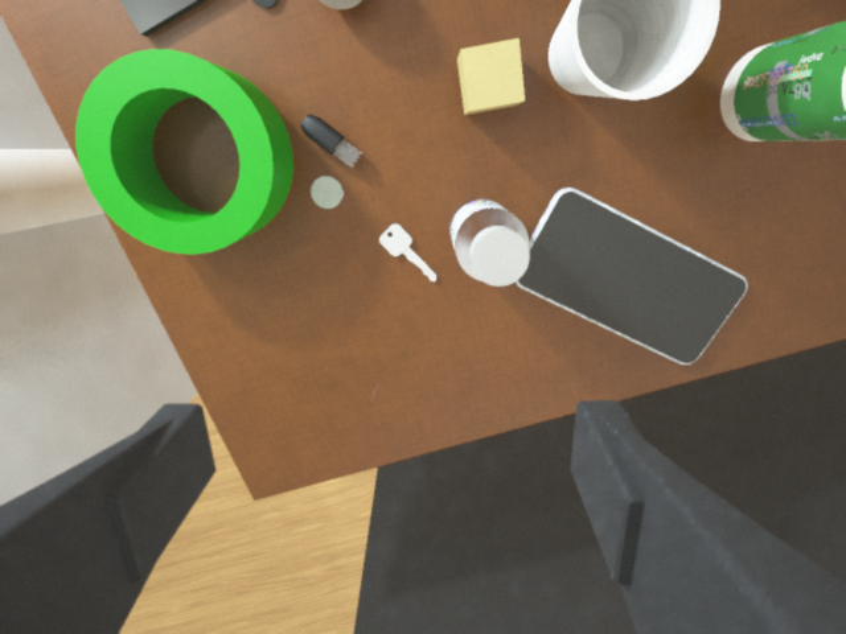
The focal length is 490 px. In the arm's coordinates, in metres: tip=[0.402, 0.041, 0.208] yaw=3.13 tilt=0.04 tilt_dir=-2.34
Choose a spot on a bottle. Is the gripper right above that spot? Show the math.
Bottle: at (489, 242)
Where the gripper would land: (414, 222)
Error right in the picture ≈ 0.040 m
Error up in the picture ≈ 0.003 m
Picture right, in the arm's axes = (cos(yaw), sin(yaw)) = (cos(3.13), sin(3.13)) = (-1.000, 0.012)
Picture up, in the arm's axes = (-sin(yaw), cos(yaw)) = (-0.012, -1.000)
Move = error right · picture right + error up · picture up = 0.040 · (-1.000, 0.012) + 0.003 · (-0.012, -1.000) = (-0.040, -0.003) m
Goal = tip + move = (0.402, 0.041) + (-0.040, -0.003) = (0.362, 0.038) m
Distance to move = √((-0.040)² + (-0.003)²) = 0.040 m
Lined up (within 0.02 m)? 0.040 ≥ 0.02, so no
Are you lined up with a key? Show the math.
Key: at (402, 246)
Where the gripper would land: (414, 222)
Error right in the picture ≈ -0.009 m
Error up in the picture ≈ -0.016 m
Picture right, in the arm's axes = (cos(yaw), sin(yaw)) = (cos(3.13), sin(3.13)) = (-1.000, 0.012)
Picture up, in the arm's axes = (-sin(yaw), cos(yaw)) = (-0.012, -1.000)
Move = error right · picture right + error up · picture up = -0.009 · (-1.000, 0.012) + (-0.016) · (-0.012, -1.000) = (0.009, 0.016) m
Goal = tip + move = (0.402, 0.041) + (0.009, 0.016) = (0.411, 0.057) m
Distance to move = √(0.009² + 0.016²) = 0.018 m
Lined up (within 0.02 m)? 0.018 < 0.02, so yes
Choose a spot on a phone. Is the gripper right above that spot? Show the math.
Phone: at (628, 278)
Where the gripper would land: (414, 222)
Error right in the picture ≈ 0.153 m
Error up in the picture ≈ -0.042 m
Picture right, in the arm's axes = (cos(yaw), sin(yaw)) = (cos(3.13), sin(3.13)) = (-1.000, 0.012)
Picture up, in the arm's axes = (-sin(yaw), cos(yaw)) = (-0.012, -1.000)
Move = error right · picture right + error up · picture up = 0.153 · (-1.000, 0.012) + (-0.042) · (-0.012, -1.000) = (-0.152, 0.044) m
Goal = tip + move = (0.402, 0.041) + (-0.152, 0.044) = (0.250, 0.085) m
Distance to move = √((-0.152)² + 0.044²) = 0.158 m
Lined up (within 0.02 m)? 0.158 ≥ 0.02, so no
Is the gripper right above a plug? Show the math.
Plug: at (329, 139)
Where the gripper would land: (414, 222)
Error right in the picture ≈ -0.053 m
Error up in the picture ≈ 0.057 m
Picture right, in the arm's axes = (cos(yaw), sin(yaw)) = (cos(3.13), sin(3.13)) = (-1.000, 0.012)
Picture up, in the arm's axes = (-sin(yaw), cos(yaw)) = (-0.012, -1.000)
Move = error right · picture right + error up · picture up = -0.053 · (-1.000, 0.012) + 0.057 · (-0.012, -1.000) = (0.052, -0.058) m
Goal = tip + move = (0.402, 0.041) + (0.052, -0.058) = (0.454, -0.017) m
Distance to move = √(0.052² + (-0.058)²) = 0.078 m
Lined up (within 0.02 m)? 0.078 ≥ 0.02, so no
